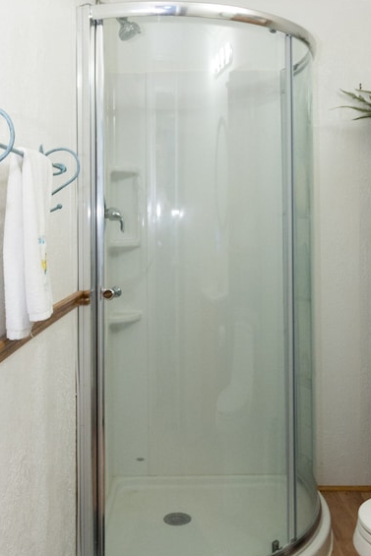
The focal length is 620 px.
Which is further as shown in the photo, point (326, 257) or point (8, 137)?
point (326, 257)

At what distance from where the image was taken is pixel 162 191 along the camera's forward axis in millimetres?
2198

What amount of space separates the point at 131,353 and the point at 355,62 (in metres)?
1.82

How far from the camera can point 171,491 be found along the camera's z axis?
2.34 m

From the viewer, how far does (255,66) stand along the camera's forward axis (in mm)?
2226

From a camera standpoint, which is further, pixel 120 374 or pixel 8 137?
pixel 120 374

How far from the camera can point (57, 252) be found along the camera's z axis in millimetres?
1786

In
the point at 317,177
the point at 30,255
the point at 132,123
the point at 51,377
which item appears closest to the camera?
the point at 30,255

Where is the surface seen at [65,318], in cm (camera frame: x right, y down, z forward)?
(-37, 12, 193)

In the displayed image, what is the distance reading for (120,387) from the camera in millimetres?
2257

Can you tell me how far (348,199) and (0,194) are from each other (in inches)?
84.8

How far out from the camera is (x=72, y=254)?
79.0 inches

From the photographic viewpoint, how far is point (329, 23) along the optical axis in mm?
2983

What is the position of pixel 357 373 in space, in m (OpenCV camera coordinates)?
(0.84, 0.46, 3.12)

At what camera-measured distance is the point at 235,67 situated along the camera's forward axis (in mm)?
2196

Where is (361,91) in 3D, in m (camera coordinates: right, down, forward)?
(0.85, -0.91, 2.98)

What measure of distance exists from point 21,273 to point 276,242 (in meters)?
1.31

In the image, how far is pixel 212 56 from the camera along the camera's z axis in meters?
2.16

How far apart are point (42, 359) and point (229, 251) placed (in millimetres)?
881

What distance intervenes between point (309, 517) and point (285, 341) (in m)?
0.69

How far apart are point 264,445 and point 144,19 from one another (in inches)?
62.8

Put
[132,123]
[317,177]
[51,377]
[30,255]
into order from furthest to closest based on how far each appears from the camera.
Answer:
[317,177] > [132,123] > [51,377] > [30,255]

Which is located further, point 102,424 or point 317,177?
point 317,177
